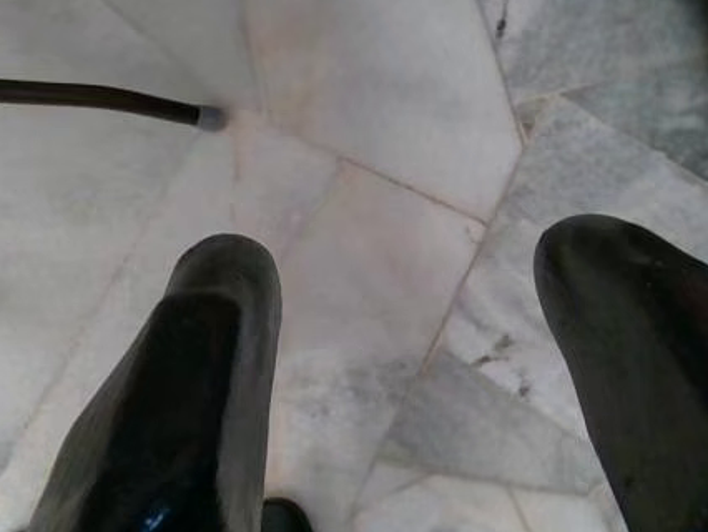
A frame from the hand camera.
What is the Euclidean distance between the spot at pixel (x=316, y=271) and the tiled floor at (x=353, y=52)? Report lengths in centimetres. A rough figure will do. Approximately 24 centimetres.
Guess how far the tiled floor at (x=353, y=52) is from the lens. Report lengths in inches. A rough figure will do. Approximately 28 inches.
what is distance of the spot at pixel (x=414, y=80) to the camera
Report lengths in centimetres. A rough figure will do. Approximately 71 centimetres.
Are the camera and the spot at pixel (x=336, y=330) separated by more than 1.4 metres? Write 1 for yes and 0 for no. 0
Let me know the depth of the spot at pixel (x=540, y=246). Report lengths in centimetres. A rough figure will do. Approximately 10 centimetres.
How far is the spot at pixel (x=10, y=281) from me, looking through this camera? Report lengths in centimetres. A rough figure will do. Approximately 67 centimetres.
